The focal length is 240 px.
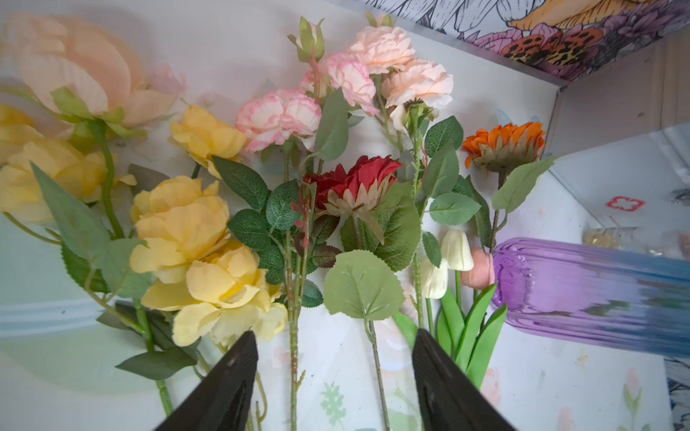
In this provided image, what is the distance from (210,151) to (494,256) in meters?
0.33

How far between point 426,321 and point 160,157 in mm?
294

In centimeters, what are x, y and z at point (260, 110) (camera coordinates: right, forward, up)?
(-5.7, 18.0, 6.9)

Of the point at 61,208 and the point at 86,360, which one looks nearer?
the point at 61,208

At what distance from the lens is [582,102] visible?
1.216 feet

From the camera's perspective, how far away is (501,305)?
11.24 inches

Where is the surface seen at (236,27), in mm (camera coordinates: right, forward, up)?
(-97, 232, 163)

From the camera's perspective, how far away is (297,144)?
207 millimetres

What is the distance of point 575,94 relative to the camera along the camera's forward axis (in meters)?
0.39

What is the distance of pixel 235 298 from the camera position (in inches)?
5.21

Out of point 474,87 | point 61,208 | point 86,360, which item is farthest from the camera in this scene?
point 474,87

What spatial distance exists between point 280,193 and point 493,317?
266 mm

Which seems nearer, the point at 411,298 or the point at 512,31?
the point at 411,298

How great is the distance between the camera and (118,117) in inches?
6.41

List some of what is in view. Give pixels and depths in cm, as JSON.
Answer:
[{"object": "orange flower", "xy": [503, 146], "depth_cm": 27.3}, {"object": "red flower", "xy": [351, 186], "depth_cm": 18.7}, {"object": "pink tulip bud", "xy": [479, 268], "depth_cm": 26.6}, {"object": "vase", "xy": [597, 291], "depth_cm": 21.7}]

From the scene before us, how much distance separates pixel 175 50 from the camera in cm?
21.0

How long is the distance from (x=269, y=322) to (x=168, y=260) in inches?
3.48

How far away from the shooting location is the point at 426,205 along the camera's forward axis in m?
0.24
